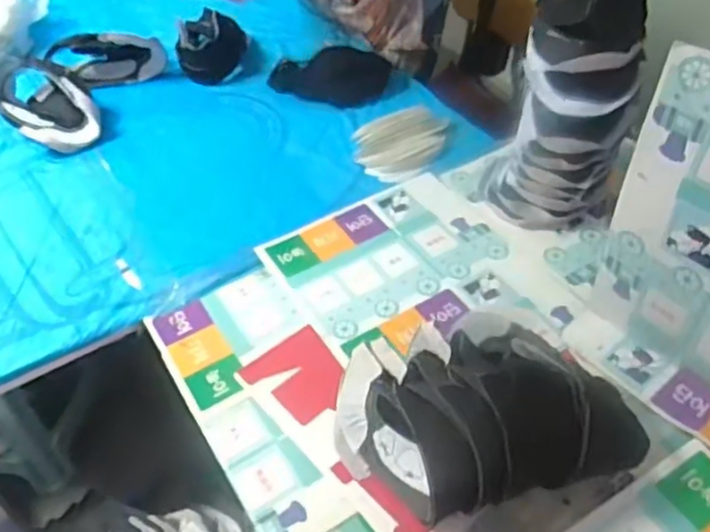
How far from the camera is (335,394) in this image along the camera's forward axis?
103.2 centimetres

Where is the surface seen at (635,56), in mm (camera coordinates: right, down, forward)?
(422, -316, 1053)

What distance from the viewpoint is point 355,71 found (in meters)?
1.58

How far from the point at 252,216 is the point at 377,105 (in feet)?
1.41

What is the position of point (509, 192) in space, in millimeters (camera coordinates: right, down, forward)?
(285, -136, 1293)

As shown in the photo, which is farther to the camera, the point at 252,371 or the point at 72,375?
the point at 72,375

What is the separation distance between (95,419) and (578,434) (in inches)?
52.98

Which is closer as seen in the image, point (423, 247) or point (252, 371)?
point (252, 371)

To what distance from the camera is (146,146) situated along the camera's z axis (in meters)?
1.51

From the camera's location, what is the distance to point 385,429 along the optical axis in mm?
991

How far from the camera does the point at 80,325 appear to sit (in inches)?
46.60

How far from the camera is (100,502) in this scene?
1.23 meters

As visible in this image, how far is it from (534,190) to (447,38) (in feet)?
3.48

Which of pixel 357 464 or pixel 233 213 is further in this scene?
pixel 233 213

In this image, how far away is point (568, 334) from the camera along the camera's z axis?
1099mm

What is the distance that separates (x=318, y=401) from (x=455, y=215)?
48.6 cm

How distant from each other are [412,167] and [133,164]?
588 mm

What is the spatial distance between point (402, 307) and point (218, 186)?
1.607ft

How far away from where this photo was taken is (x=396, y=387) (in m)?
0.89

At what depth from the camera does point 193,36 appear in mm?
1692

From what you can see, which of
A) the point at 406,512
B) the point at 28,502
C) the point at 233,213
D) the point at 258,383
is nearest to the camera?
the point at 406,512

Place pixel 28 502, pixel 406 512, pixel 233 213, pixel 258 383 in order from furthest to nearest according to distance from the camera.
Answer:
pixel 28 502 → pixel 233 213 → pixel 258 383 → pixel 406 512

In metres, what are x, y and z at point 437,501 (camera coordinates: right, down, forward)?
(0.102, 0.291, 0.881)
